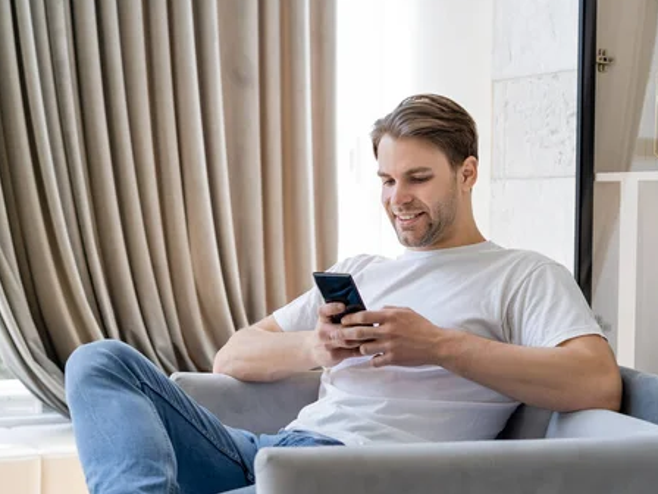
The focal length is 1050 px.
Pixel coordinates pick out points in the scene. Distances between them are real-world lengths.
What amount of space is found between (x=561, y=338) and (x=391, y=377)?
0.35m

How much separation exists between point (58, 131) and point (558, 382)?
189cm

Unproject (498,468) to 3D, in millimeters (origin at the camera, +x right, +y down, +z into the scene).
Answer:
(245, 319, 1515)

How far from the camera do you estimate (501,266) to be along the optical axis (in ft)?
6.69

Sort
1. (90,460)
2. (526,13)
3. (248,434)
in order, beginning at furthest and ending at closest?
(526,13), (248,434), (90,460)

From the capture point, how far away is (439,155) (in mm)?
2076

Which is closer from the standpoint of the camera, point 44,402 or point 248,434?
point 248,434

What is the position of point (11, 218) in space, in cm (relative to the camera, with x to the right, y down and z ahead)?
(-95, -9, 314)

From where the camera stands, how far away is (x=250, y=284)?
345cm

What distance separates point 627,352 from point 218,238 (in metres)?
1.33

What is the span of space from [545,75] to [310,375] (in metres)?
1.43

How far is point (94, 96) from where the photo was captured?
3.19 meters

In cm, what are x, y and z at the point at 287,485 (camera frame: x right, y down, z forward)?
(-6, 33, 144)

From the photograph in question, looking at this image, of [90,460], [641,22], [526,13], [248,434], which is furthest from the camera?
[526,13]

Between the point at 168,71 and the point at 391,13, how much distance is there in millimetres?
965

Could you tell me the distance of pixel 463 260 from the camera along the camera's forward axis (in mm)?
2100

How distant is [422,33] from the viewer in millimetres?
3790

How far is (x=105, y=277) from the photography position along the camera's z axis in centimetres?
327

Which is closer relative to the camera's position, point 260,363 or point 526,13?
point 260,363

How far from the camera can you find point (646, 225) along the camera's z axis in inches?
111

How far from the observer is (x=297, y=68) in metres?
3.48

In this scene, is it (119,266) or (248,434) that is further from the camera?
(119,266)

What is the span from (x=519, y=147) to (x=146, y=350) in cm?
134
